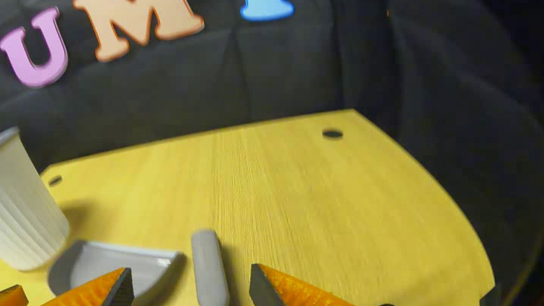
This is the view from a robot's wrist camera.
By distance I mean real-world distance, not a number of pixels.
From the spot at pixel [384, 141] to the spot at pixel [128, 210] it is 59.5cm.
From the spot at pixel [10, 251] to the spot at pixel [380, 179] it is 64.0cm.
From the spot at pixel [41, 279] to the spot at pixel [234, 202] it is 36.2cm.
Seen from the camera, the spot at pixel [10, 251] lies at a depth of 18.2cm.
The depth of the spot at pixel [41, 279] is 21.1cm.
